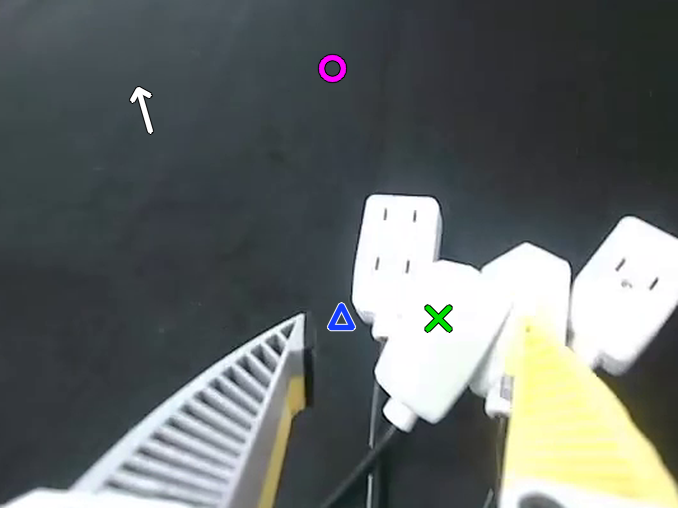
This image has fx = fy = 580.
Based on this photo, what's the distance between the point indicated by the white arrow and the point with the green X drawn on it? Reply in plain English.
My estimate is 24.6 centimetres.
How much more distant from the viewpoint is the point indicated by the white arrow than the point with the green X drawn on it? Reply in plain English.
Depth difference is 14.8 centimetres.
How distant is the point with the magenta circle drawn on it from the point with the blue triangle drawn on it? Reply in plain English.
That's roughly 15.5 centimetres.
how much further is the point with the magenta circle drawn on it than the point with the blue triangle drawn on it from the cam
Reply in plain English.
The point with the magenta circle drawn on it is 8.3 centimetres farther back.
